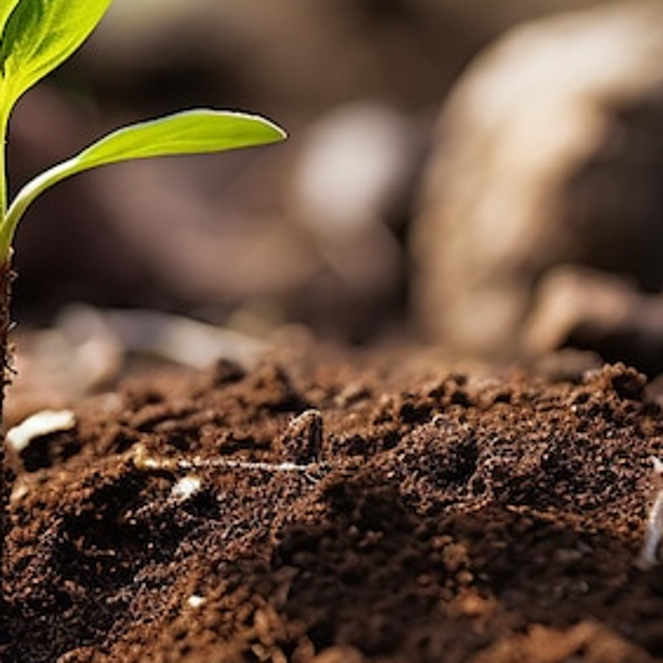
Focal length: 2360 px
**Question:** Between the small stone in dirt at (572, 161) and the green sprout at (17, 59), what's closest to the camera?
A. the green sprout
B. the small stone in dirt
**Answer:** A

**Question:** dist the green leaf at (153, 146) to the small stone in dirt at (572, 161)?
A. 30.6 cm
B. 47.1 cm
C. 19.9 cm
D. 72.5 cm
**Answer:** C

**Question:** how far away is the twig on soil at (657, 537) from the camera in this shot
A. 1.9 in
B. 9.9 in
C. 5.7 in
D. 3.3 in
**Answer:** B

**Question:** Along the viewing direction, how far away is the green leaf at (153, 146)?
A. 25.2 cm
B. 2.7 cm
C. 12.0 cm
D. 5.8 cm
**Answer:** A

